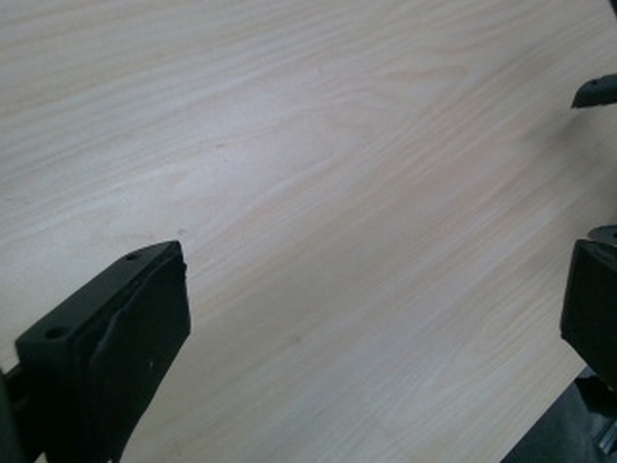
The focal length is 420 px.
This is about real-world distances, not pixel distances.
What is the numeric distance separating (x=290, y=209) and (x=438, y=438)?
17.0 cm

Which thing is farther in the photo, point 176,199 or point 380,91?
point 380,91

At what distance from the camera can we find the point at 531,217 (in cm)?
29.9

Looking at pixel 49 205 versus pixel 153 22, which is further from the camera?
pixel 153 22

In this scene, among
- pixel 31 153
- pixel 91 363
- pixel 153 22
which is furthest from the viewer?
pixel 153 22

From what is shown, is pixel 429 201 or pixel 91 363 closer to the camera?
pixel 91 363

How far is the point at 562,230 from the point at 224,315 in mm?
257

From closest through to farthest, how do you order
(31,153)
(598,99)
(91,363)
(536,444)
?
(91,363) → (31,153) → (598,99) → (536,444)

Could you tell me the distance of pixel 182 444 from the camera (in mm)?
210

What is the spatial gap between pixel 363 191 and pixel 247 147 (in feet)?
0.243

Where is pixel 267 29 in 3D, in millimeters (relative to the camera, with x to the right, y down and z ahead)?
(-24, -119, 248)

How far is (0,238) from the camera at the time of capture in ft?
0.641

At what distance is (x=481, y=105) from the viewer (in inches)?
11.60

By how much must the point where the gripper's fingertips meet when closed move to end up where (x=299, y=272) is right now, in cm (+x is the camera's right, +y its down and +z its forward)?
(-2.1, 1.6, 12.6)

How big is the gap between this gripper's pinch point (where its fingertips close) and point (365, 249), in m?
0.142

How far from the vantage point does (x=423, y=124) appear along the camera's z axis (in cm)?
27.6

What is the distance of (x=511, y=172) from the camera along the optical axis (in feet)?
0.977

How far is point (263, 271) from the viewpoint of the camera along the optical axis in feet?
0.762

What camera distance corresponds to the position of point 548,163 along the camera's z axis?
12.23 inches

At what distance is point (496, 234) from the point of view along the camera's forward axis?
28.7 cm

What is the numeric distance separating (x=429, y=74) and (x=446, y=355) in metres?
0.189

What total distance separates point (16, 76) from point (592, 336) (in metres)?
0.249

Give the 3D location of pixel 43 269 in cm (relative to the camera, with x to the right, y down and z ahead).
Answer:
(-12.2, 1.7, 19.9)

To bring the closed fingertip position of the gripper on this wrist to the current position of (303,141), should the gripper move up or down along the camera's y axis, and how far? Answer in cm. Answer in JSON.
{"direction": "up", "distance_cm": 6.0}

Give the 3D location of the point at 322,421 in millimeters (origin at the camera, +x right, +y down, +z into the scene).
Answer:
(8, 107, 234)

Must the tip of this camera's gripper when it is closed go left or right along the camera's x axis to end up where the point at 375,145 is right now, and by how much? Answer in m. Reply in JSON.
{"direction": "right", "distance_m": 0.026}

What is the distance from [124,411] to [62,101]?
187 mm
